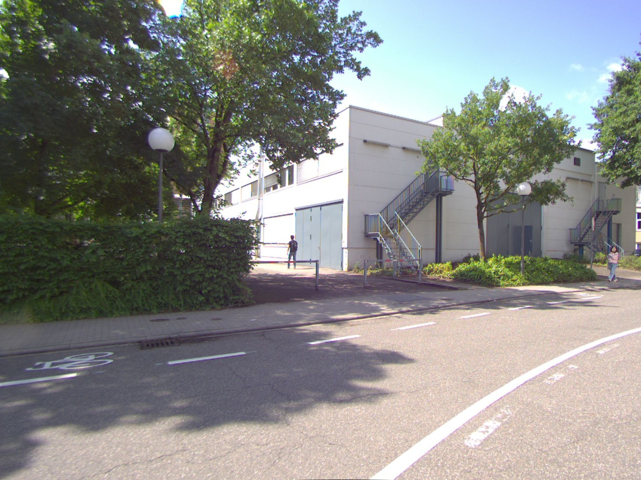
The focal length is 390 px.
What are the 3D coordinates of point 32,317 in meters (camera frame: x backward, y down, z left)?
(-7.59, 1.37, 5.26)

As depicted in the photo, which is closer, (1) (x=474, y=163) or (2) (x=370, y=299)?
(2) (x=370, y=299)

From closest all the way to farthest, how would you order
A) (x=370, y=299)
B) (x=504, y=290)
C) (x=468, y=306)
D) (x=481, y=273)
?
(x=468, y=306) → (x=370, y=299) → (x=504, y=290) → (x=481, y=273)

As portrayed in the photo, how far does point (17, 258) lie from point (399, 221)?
16567 mm

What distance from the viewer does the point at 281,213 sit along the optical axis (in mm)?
26960

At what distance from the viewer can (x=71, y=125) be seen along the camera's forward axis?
33.9 feet

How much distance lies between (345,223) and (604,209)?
2320 cm

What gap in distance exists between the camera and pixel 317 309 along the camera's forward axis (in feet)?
28.8

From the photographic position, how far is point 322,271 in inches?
703

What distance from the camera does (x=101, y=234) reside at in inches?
326

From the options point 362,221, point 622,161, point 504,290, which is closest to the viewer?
point 504,290

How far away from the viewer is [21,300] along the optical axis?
768cm

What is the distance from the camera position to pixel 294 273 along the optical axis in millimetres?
17479

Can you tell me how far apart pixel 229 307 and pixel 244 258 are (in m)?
1.17

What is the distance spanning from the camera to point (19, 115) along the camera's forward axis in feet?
28.8

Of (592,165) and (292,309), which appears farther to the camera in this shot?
(592,165)

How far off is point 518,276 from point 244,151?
12.2m

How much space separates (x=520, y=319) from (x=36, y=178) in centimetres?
1240

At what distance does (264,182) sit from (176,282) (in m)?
22.5

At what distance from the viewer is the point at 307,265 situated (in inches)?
841

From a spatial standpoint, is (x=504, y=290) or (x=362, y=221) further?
(x=362, y=221)

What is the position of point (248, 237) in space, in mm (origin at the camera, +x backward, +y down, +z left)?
(-9472, -62, 1698)

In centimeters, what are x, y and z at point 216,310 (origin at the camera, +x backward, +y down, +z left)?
(-859, 144, 222)
